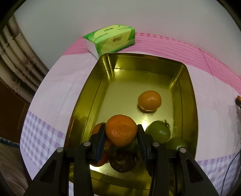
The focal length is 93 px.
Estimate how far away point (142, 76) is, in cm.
19.3
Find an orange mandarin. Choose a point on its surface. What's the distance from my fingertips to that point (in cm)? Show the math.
Where the fingertips would meet: at (120, 125), depth ≈ 13.1 cm
Orange mandarin: at (121, 129), depth ≈ 9.6 cm
Ahead = object depth − fingertip depth = 9.6 − 13.1 = -3.5 cm
Right of the fingertips ≈ 0.1 cm
Down from the fingertips ≈ -0.5 cm
Distance = √(ahead² + right² + down²) = √((-3.5)² + 0.1² + (-0.5)²) = 3.5 cm
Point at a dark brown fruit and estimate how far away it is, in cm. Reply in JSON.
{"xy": [122, 162], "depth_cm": 10.5}
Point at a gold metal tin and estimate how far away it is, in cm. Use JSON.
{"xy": [188, 84], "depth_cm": 13.0}
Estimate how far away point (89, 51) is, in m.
0.263
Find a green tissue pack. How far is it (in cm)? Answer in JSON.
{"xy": [109, 40], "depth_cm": 20.0}
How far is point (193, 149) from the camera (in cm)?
8.3
